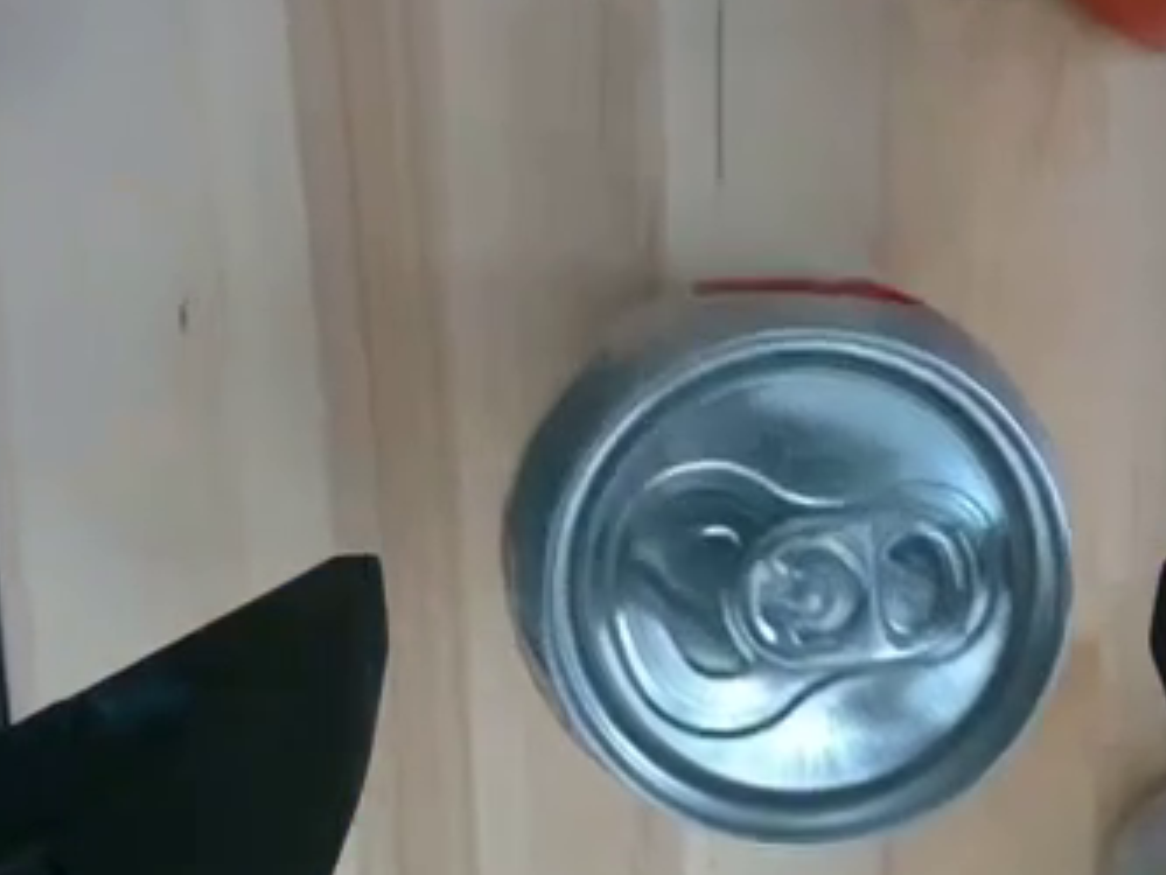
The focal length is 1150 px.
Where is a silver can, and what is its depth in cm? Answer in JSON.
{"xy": [789, 540], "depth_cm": 11.6}
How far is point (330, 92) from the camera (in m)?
0.227
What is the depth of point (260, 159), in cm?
22.8
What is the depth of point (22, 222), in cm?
22.8
